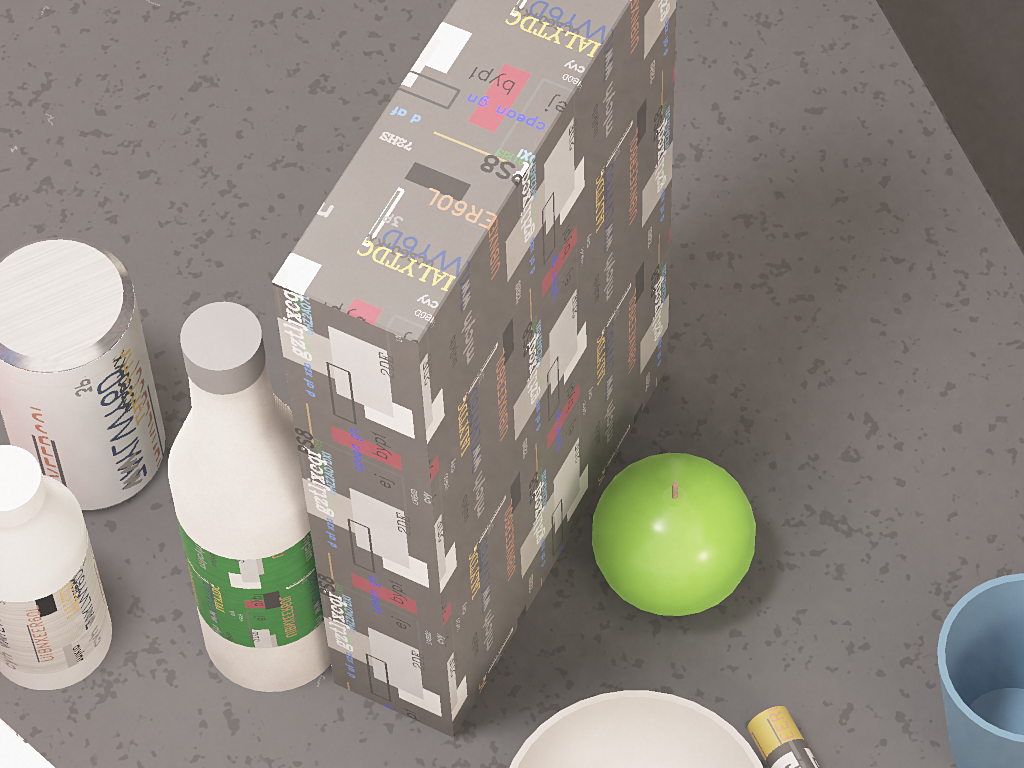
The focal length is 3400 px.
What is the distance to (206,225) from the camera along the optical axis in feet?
5.109

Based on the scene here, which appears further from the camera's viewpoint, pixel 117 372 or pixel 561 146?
pixel 117 372

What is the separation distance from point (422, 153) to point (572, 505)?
0.949 ft

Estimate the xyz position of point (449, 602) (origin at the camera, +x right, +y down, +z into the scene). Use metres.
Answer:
(-0.024, 0.085, 1.326)

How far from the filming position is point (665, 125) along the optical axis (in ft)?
4.410

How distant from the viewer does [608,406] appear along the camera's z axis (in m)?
1.438

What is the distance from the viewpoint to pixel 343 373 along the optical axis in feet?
3.939

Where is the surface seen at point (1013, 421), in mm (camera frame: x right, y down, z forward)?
(220, 16, 1491)

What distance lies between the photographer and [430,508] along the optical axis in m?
1.254

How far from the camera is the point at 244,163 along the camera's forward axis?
1.575 m

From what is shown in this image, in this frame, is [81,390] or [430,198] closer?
[430,198]

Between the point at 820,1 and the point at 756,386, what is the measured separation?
8.57 inches

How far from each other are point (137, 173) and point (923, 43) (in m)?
0.516

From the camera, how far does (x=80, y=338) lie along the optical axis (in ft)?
4.531

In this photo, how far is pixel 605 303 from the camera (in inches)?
53.80

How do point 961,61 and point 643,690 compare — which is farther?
point 961,61

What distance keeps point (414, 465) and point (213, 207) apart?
363 millimetres

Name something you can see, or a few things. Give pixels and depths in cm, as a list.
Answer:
- bottle (245, 509): 130.7 cm
- can (78, 370): 138.1 cm
